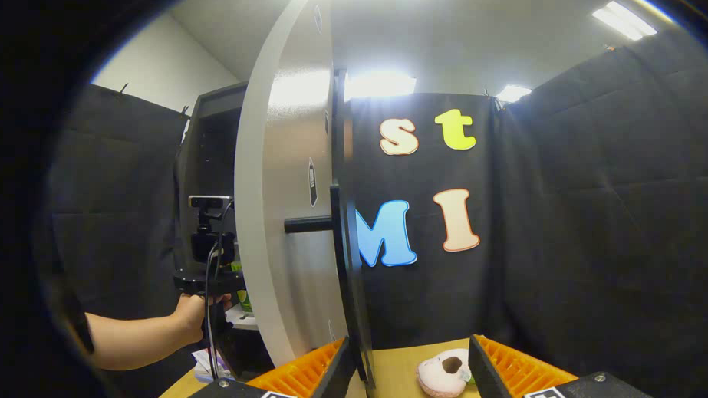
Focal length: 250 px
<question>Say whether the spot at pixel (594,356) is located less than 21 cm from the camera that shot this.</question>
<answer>no</answer>
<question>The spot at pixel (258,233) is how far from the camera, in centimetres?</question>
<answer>11.6 cm</answer>
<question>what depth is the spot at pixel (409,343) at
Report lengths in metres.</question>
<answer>0.795 m</answer>
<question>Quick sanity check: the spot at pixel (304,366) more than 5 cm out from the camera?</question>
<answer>yes</answer>
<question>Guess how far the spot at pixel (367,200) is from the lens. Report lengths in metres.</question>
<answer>0.978 m</answer>
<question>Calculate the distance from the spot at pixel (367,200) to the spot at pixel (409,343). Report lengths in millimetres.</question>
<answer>673 mm</answer>
